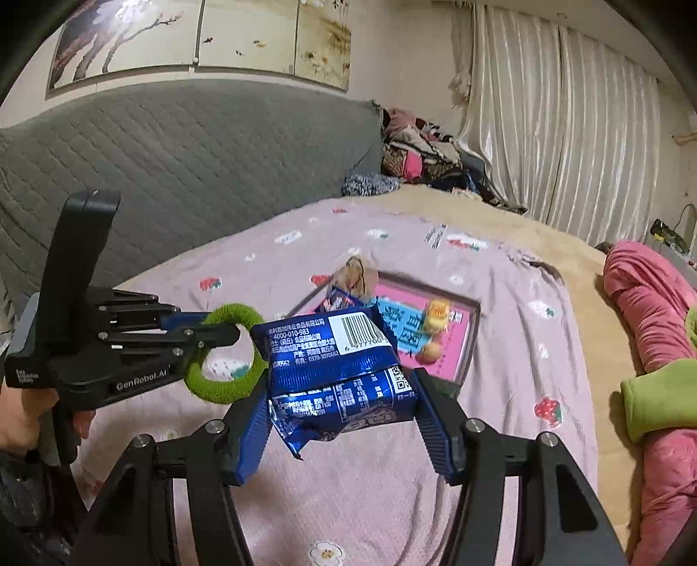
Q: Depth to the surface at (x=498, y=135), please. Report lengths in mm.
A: About 1807 millimetres from the camera.
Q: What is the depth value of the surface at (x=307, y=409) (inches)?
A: About 3.7 inches from the camera.
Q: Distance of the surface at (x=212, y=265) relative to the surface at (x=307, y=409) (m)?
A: Approximately 0.624 metres.
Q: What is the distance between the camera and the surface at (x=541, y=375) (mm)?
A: About 356 millimetres from the camera.
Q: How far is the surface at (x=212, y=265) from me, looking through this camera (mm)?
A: Its depth is about 610 millimetres.
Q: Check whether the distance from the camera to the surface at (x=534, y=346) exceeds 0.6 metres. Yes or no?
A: no
